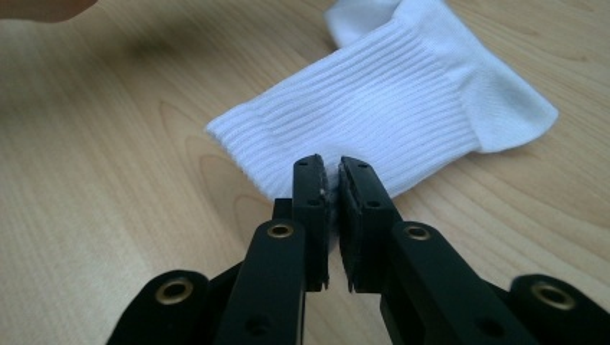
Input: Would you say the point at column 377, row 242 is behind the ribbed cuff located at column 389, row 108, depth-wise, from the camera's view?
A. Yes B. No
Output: B
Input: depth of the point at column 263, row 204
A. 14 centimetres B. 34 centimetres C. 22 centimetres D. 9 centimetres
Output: A
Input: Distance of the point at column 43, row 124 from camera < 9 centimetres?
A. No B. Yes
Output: A
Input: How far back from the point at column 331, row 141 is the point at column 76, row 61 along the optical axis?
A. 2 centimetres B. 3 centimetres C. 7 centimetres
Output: C
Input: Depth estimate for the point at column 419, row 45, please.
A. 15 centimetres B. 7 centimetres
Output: A
